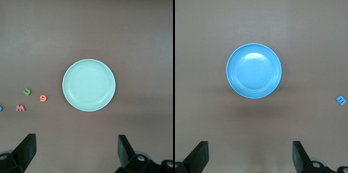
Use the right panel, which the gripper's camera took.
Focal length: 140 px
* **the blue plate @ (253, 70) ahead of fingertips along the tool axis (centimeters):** 37.7
